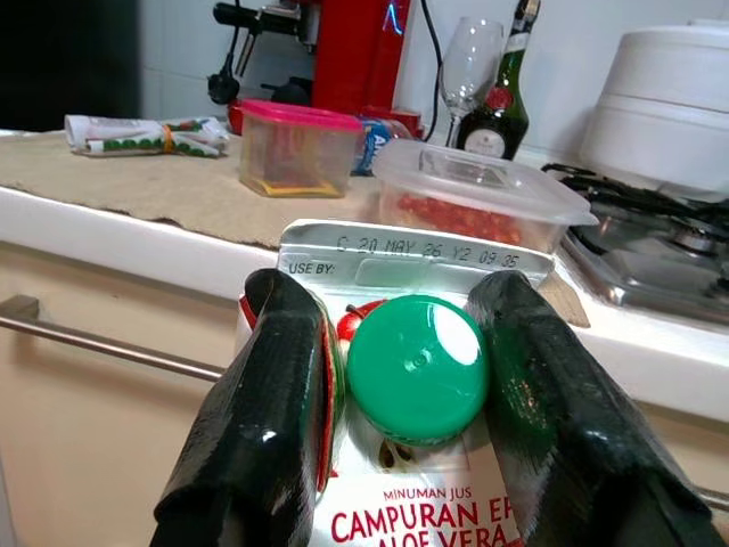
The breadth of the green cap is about 2.5 centimetres.
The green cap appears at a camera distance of 8.1 centimetres.
